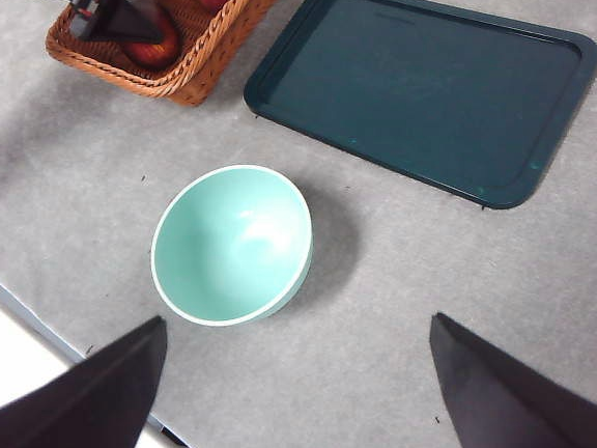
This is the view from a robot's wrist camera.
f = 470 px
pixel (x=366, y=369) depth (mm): 322
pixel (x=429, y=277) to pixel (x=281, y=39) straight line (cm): 27.4
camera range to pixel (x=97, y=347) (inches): 15.1
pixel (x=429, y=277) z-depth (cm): 33.4
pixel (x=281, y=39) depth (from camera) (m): 0.457
